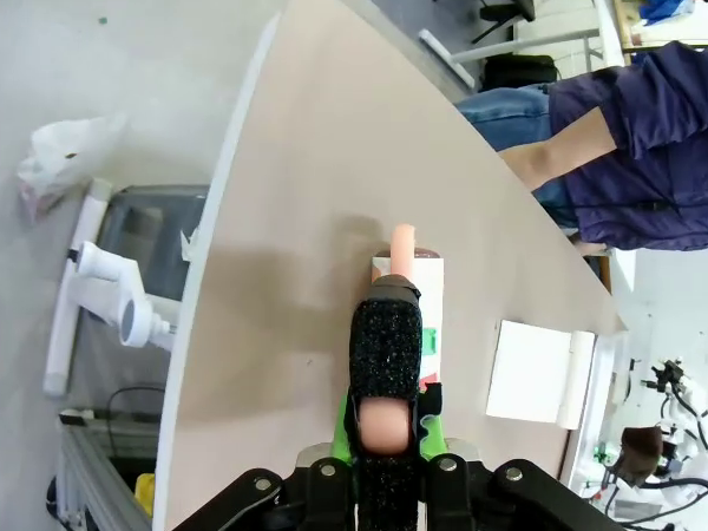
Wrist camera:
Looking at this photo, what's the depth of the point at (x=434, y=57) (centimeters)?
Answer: In camera coordinates, the point at (x=434, y=57) has a depth of 196.3 centimetres.
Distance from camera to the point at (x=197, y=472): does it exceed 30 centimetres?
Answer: no
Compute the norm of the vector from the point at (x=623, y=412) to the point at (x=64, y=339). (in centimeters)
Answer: The segment joining the point at (x=623, y=412) and the point at (x=64, y=339) has a length of 397.9 centimetres.
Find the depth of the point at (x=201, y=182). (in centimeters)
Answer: The depth of the point at (x=201, y=182) is 110.0 centimetres.
